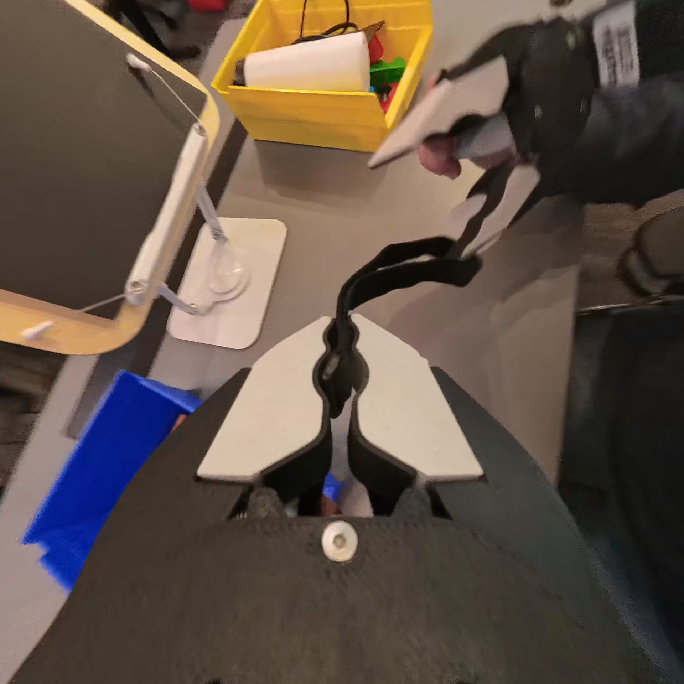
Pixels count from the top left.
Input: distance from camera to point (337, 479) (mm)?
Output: About 359 mm.
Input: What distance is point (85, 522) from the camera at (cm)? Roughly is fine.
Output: About 37 cm.
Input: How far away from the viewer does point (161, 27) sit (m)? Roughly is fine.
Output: About 2.06 m.
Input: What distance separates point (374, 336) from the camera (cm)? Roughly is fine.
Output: About 11 cm.
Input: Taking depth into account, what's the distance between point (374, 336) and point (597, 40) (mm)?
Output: About 247 mm.
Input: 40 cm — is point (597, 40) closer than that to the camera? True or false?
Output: True.
